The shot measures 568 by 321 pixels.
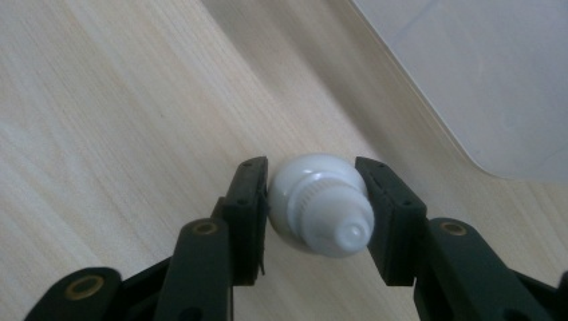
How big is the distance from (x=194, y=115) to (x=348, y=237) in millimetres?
91

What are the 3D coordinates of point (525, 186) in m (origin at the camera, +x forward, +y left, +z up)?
(0.142, -0.120, -0.012)

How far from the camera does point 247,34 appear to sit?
0.432ft

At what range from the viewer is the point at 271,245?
135 mm

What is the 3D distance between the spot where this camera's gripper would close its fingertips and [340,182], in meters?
0.031

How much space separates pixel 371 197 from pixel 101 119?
119 millimetres

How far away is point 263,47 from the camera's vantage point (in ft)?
0.434

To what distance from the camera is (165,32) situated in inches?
5.10

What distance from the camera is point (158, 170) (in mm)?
130

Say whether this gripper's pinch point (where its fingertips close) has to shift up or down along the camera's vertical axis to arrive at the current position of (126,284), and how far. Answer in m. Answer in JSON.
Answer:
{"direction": "down", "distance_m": 0.018}

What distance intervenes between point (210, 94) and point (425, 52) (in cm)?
10.3

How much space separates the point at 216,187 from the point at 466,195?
0.394 ft

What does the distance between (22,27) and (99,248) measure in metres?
0.103

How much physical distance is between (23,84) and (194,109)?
75 millimetres

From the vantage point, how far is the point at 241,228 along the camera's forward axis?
0.245ft

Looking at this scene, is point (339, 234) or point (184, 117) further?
point (184, 117)

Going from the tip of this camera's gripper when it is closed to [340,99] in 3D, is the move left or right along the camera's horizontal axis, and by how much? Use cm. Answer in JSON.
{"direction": "right", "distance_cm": 1.8}

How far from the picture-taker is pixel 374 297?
139mm

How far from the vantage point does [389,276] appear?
0.255 ft

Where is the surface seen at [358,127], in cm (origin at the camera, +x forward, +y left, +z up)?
(13.6, -3.5, 1.6)

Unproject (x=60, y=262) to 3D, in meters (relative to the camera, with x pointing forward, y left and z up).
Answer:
(0.129, 0.099, -0.045)

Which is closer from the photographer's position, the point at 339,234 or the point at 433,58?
the point at 339,234

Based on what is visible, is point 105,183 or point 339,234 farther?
point 105,183

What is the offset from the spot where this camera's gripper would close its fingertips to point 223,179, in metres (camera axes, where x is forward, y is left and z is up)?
(0.020, 0.036, 0.000)

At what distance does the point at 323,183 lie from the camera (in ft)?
0.264
